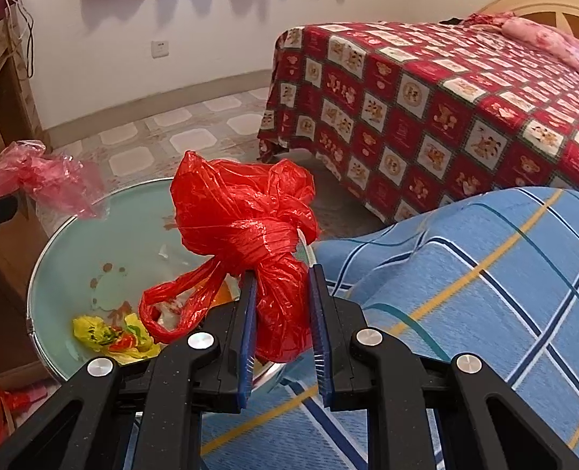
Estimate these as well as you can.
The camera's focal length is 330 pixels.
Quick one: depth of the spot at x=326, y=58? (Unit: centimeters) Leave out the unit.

81.1

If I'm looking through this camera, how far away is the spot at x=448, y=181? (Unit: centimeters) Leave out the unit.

66.9

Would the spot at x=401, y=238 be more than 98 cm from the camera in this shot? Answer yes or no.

No.

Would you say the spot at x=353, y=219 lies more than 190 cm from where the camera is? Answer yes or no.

No.

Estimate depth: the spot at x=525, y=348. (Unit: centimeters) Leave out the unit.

17.8

